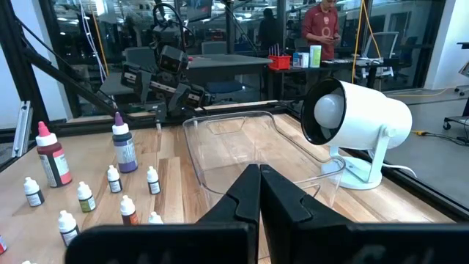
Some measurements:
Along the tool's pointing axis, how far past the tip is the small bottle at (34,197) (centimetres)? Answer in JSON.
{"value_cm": 21.8}

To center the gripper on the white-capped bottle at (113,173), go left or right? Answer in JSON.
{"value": "left"}

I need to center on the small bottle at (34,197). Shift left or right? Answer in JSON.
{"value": "left"}

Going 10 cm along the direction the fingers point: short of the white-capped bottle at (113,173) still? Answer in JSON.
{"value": true}

